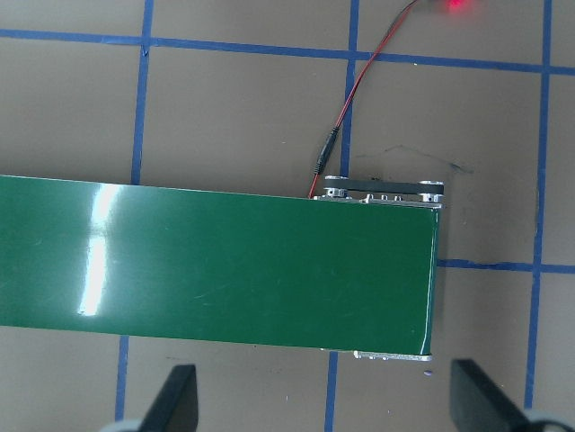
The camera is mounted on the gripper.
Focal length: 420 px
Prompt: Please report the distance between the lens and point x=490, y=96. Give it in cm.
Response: Looks like 49.7cm.

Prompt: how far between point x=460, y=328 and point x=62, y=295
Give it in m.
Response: Close to 0.442m.

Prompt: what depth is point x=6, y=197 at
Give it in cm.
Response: Its depth is about 41.4cm.

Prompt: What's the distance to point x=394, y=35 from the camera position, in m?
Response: I'd say 0.494m.

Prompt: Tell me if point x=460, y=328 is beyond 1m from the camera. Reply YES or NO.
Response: NO

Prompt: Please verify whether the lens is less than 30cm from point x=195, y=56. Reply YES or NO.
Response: NO

